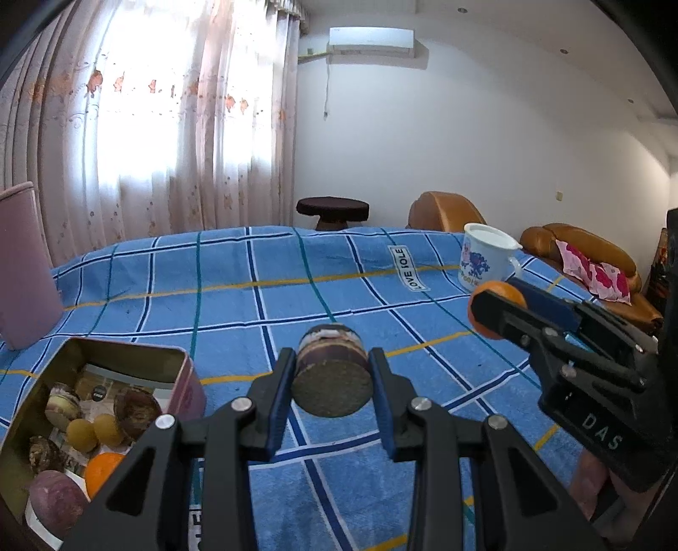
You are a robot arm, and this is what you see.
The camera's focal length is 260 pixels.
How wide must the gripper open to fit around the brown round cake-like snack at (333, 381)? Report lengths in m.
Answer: My estimate is 0.028m.
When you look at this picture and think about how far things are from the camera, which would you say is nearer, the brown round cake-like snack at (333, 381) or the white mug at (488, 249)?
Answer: The brown round cake-like snack, it seems.
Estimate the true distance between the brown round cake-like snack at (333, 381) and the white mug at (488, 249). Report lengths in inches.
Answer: About 13.6in.
